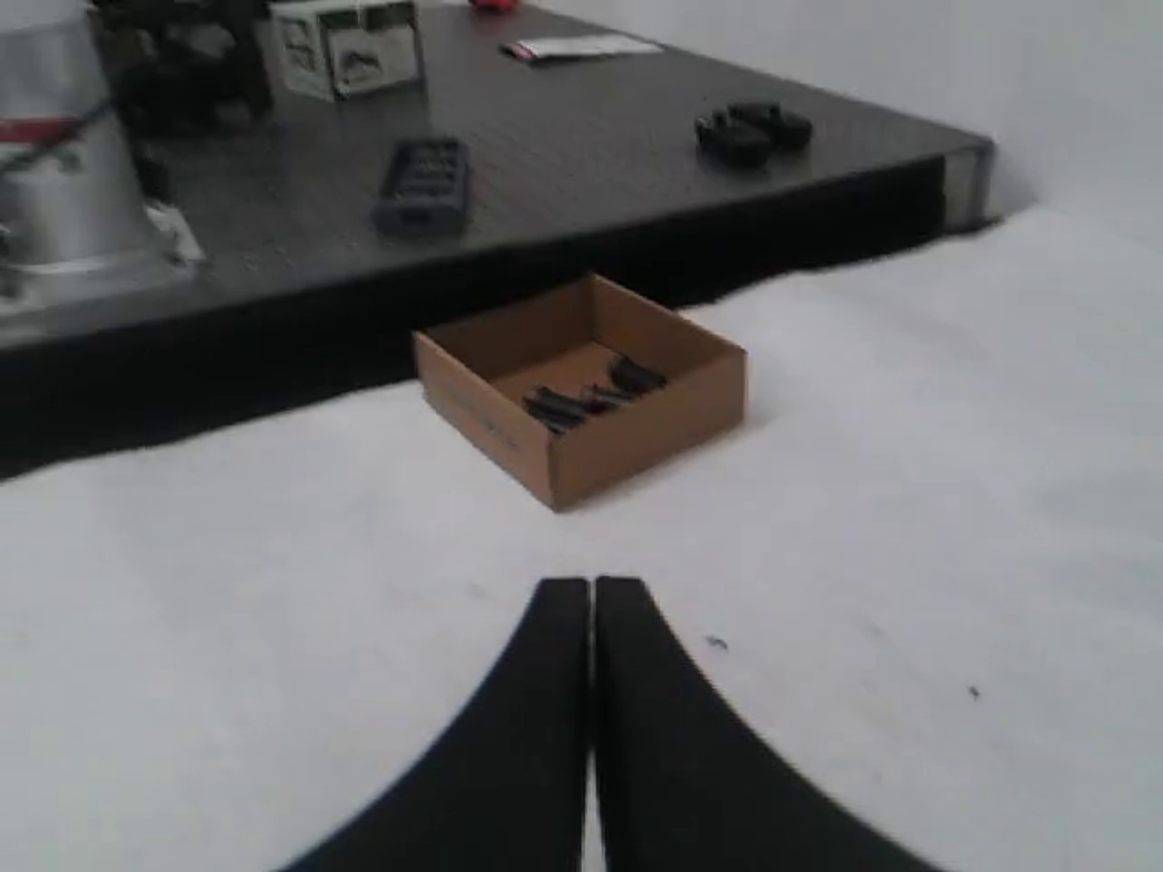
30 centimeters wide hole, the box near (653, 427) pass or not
yep
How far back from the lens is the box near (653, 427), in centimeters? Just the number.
50.9
